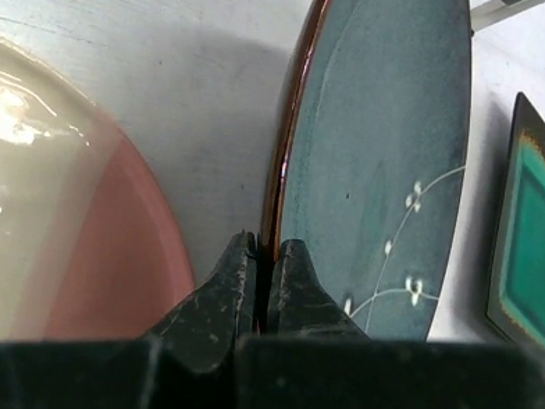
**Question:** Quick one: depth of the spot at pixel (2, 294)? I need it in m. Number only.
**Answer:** 0.179

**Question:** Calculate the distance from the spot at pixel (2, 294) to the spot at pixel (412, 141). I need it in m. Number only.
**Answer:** 0.176

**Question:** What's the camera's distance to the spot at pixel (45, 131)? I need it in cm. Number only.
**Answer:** 19.5

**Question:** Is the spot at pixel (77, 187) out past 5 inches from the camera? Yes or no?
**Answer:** Yes.

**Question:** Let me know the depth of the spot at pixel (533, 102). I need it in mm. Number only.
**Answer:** 505

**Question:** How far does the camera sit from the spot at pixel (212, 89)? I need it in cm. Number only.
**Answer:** 25.7

